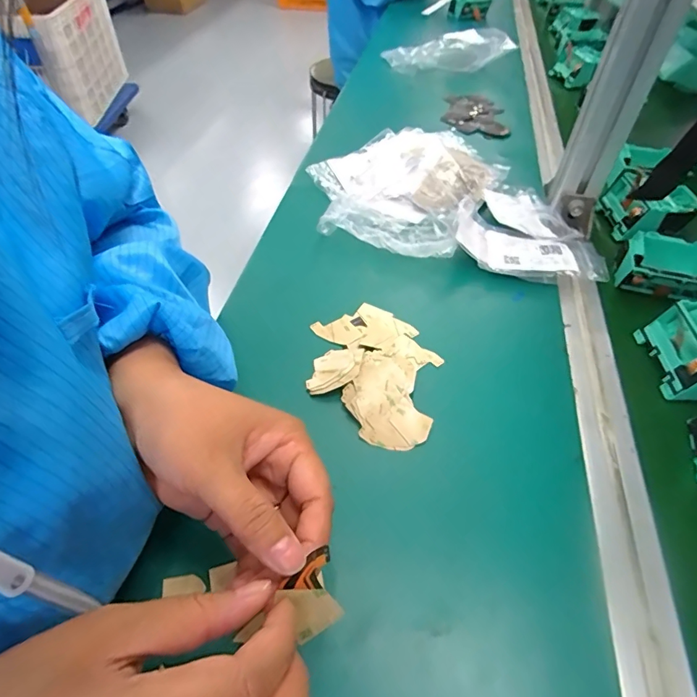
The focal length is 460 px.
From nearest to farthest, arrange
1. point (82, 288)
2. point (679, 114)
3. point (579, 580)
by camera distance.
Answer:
point (82, 288), point (579, 580), point (679, 114)

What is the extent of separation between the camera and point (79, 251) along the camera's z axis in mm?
228

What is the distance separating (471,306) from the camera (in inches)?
16.63

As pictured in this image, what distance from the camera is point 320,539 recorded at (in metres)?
0.212

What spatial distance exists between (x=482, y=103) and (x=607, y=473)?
60.7 cm

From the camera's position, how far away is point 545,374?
0.366 m

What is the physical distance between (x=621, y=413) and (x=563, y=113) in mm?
627

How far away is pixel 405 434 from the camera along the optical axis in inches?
12.88

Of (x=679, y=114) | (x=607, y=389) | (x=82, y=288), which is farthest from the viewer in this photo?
(x=679, y=114)

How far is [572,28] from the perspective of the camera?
0.910 m

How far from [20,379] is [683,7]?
0.512 meters

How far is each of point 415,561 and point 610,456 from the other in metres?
0.157

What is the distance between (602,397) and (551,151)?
0.409m

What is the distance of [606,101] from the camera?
42.6 cm

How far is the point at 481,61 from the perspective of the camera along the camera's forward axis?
0.814m

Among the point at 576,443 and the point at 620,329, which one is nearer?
the point at 576,443

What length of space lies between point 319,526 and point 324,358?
0.576 ft

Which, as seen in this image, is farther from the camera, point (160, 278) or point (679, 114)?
point (679, 114)

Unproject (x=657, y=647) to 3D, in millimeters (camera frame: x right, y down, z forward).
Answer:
(166, 161, 249)

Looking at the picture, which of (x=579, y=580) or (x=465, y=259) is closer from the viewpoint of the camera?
(x=579, y=580)

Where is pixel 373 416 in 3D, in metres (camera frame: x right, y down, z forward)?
(0.018, 0.049, 0.332)

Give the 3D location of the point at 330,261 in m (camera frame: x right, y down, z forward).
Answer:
(-0.018, -0.088, 0.467)

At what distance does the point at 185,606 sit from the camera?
18.0 centimetres
